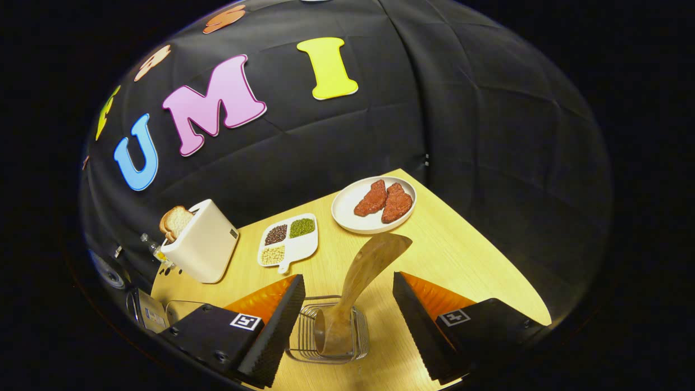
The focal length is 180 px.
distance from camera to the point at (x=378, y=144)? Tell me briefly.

The camera sees the point at (x=378, y=144) at a depth of 642 mm.

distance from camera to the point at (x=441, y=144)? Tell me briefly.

The camera sees the point at (x=441, y=144) at a depth of 644 mm.

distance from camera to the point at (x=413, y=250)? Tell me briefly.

The camera sees the point at (x=413, y=250) at a depth of 289 mm.

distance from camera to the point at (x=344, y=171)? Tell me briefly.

The camera sees the point at (x=344, y=171) at a depth of 649 mm.

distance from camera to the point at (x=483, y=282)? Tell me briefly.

The camera sees the point at (x=483, y=282) at a depth of 183 mm.

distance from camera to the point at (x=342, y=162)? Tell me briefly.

The camera sees the point at (x=342, y=162) at a depth of 630 mm.

